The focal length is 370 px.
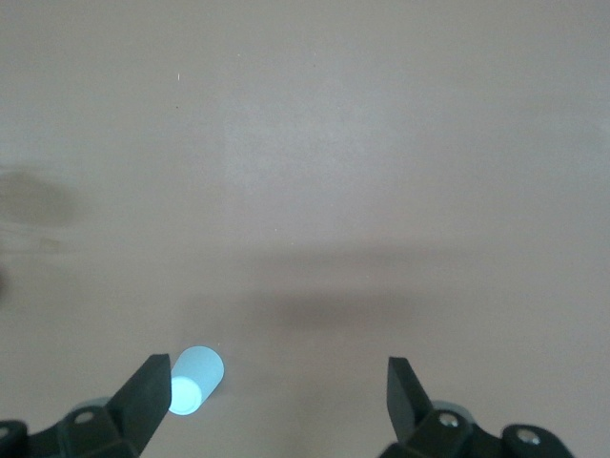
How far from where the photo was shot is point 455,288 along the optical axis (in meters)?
0.558

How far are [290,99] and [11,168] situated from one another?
1.427ft

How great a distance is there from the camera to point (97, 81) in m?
0.536

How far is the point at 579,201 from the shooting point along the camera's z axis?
1.764 feet

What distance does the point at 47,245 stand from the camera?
1.863 feet

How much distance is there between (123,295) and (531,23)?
720 millimetres

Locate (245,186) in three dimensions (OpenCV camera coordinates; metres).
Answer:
(-0.092, -0.065, 0.548)

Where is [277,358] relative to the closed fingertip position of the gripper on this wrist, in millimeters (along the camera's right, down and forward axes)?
(-36, 141, 415)

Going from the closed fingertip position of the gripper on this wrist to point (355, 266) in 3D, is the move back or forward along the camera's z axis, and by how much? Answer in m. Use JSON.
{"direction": "forward", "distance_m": 0.394}

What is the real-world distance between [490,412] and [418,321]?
192 mm

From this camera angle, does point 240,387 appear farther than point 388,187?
Yes

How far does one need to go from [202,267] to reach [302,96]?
0.295 meters

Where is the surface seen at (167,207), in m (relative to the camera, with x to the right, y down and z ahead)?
(-0.212, -0.035, 0.556)

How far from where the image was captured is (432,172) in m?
0.539

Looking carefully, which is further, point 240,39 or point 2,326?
point 2,326

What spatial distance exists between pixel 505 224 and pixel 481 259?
0.061m

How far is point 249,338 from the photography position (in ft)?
1.892

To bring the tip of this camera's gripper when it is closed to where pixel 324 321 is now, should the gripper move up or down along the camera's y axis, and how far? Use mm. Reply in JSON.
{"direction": "down", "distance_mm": 80}

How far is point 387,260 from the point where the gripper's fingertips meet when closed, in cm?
41.4

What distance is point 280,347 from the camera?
0.577 metres

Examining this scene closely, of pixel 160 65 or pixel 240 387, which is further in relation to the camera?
pixel 240 387

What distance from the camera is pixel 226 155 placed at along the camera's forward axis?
54.4 cm

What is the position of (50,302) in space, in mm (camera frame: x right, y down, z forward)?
(-408, 115, 579)

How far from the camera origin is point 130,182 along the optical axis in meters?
0.553
